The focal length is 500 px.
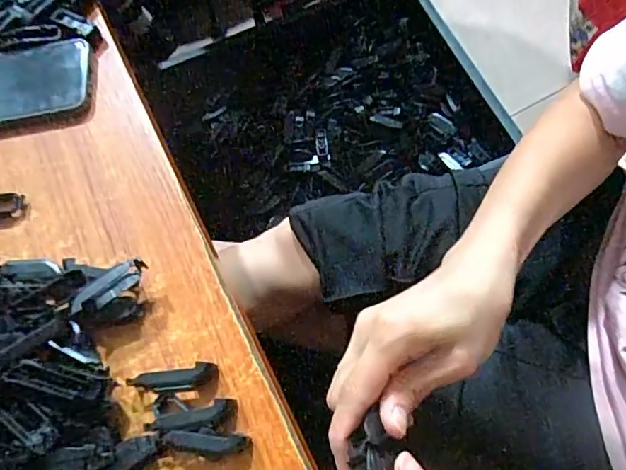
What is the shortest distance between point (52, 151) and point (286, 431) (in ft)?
0.98

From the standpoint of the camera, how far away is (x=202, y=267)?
0.37 m

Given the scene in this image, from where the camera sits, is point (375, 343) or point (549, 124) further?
point (549, 124)

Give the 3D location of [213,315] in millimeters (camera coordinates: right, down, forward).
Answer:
(-68, 56, 351)

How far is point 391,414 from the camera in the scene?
0.802ft

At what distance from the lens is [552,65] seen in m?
1.07

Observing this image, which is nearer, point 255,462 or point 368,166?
point 255,462

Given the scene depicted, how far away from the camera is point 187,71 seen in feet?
2.77

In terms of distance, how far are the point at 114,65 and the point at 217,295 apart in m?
0.24

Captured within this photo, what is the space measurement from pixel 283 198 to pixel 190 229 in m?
0.42

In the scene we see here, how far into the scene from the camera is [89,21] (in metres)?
0.47

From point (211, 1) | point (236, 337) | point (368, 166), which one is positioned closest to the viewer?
point (236, 337)

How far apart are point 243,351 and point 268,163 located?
0.52 meters

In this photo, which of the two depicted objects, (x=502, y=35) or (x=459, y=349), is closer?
(x=459, y=349)

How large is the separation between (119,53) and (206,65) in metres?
0.41

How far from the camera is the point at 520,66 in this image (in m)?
1.09

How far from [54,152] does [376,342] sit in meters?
0.33

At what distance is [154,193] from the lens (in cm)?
39.7

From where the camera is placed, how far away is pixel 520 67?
1.09 m

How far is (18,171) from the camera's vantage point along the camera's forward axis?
16.61 inches

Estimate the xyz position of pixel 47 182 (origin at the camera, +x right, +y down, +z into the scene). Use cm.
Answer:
(-21.3, -4.2, 41.3)

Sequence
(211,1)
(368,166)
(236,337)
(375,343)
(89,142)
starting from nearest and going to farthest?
(375,343) < (236,337) < (89,142) < (368,166) < (211,1)

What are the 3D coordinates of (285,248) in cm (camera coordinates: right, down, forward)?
(-2.7, 1.4, 49.4)
